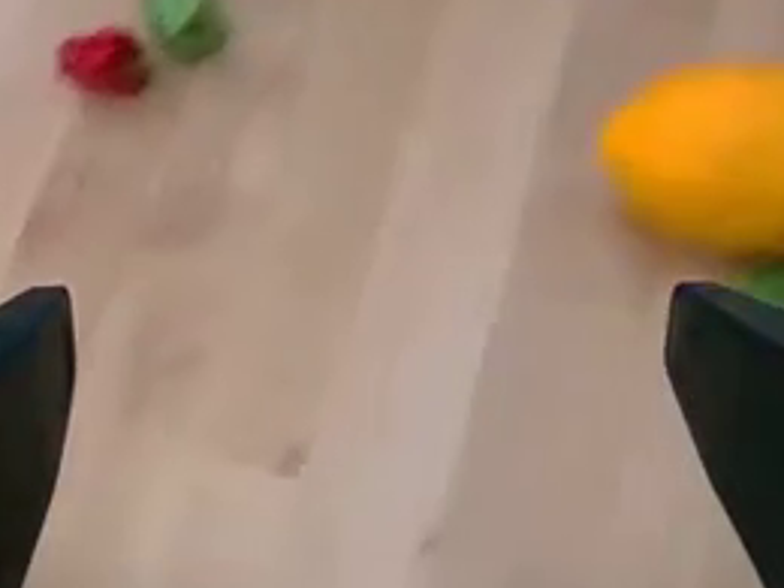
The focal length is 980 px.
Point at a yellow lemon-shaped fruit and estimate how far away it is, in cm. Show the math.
Location: (749, 152)
Edge pixels: (750, 64), (750, 254)
Size in pixels = 254 - 64 = 190 px
Physical size ≈ 5.3 cm
Distance = focal length * physical size / size in pixels = 980 * 5.3 / 190 = 27.3 cm
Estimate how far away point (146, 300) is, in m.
0.36
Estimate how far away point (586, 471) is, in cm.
28.6
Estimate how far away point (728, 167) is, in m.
0.26
